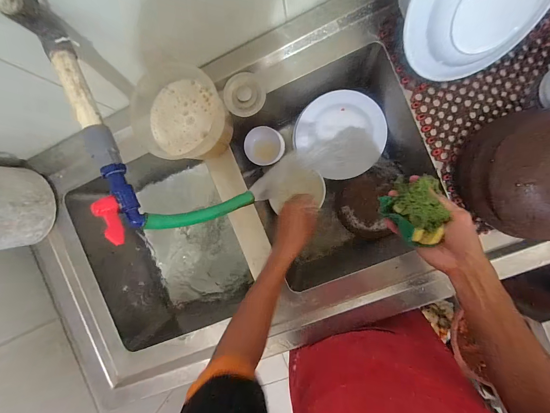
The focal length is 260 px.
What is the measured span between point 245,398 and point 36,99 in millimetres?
728

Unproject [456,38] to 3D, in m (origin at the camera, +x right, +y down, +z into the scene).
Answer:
(0.269, -0.249, 0.382)

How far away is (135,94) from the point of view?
459 mm

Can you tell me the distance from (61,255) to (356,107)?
0.79 metres

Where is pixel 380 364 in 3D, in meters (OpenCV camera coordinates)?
(0.149, 0.223, 0.364)

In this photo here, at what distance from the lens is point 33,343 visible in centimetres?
59.0

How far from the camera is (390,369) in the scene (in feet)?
1.13

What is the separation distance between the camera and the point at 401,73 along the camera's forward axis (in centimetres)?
48.2

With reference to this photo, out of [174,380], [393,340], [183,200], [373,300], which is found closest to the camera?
[393,340]

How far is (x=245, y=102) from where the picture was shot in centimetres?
52.4

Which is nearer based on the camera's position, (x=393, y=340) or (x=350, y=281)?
(x=393, y=340)

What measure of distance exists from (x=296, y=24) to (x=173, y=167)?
465 millimetres

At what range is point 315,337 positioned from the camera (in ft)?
1.65

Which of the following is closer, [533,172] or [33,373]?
[533,172]

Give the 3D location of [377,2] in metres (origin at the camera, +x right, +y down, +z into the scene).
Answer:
(0.190, -0.378, 0.477)

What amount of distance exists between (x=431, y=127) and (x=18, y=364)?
986mm

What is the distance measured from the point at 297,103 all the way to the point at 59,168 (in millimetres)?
596

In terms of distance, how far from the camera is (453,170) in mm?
476

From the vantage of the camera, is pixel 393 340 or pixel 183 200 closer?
pixel 393 340

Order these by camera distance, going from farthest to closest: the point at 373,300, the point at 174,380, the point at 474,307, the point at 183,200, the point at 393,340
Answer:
the point at 183,200, the point at 174,380, the point at 373,300, the point at 393,340, the point at 474,307

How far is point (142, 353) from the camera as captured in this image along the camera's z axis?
1.928ft

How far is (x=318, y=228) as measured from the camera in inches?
29.73

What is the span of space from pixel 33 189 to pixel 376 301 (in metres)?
0.75
